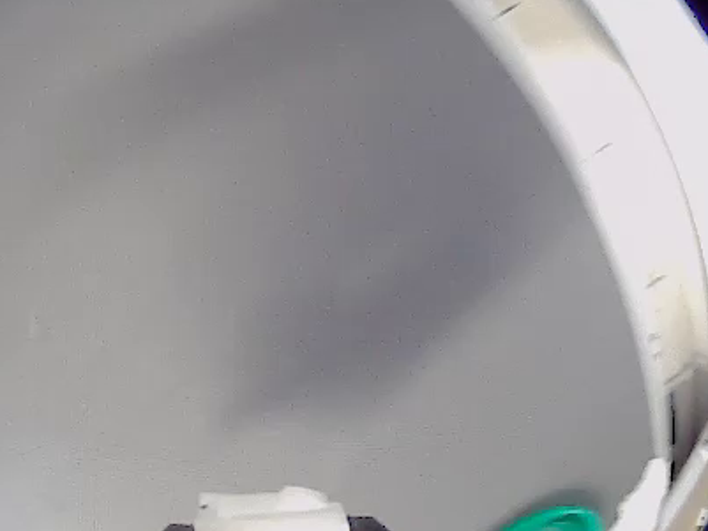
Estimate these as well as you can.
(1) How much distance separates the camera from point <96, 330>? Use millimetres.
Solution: Close to 103mm.
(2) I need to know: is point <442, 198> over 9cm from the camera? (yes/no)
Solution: Yes
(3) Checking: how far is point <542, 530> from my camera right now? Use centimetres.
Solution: Depth: 12.8cm.
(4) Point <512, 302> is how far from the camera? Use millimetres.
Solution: Maybe 125mm.
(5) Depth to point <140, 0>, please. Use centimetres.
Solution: The camera is 10.3cm from point <140, 0>.
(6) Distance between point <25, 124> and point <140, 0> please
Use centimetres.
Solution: Somewhere around 4.5cm.
